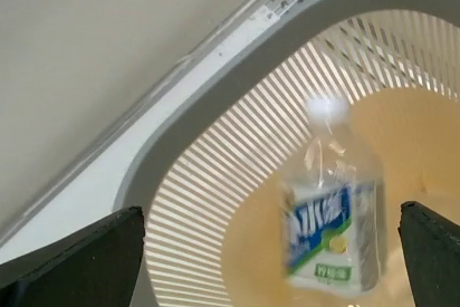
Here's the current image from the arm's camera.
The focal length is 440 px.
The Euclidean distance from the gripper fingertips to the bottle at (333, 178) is 22.7 centimetres.
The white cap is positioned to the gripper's right.
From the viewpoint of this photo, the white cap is 33.3 centimetres away.
